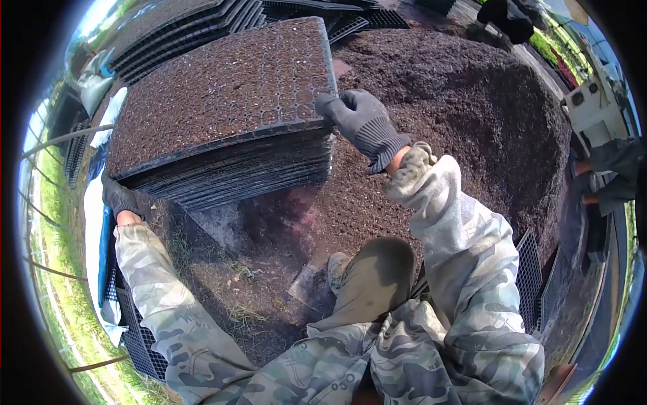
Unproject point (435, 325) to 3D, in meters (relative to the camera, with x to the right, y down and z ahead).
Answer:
(0.213, 0.260, 0.351)

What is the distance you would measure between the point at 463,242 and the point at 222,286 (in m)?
0.805

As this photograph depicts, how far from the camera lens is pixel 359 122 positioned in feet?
0.760

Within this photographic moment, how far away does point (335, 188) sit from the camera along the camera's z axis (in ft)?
2.346

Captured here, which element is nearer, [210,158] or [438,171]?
[438,171]

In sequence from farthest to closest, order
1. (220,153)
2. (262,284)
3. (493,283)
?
1. (262,284)
2. (220,153)
3. (493,283)

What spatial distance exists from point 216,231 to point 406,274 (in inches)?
27.36

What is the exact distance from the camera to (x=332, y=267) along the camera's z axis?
2.133 ft

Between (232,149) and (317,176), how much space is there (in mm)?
388

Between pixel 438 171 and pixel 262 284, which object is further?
pixel 262 284

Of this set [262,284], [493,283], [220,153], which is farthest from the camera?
[262,284]

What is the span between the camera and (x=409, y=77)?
0.667 metres

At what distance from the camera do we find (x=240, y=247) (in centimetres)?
69.5

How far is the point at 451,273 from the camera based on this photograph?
24.0 centimetres

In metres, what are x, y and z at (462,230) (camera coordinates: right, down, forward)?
(0.146, 0.031, 0.205)

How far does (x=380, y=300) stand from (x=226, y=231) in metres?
0.619

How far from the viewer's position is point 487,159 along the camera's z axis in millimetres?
662

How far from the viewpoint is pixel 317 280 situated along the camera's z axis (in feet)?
2.251

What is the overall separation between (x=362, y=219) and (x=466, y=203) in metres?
0.498

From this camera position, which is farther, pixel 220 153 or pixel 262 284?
pixel 262 284

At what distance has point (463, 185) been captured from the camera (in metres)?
0.706

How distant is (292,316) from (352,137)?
682mm

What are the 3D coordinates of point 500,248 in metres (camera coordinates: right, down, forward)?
(0.186, 0.051, 0.176)
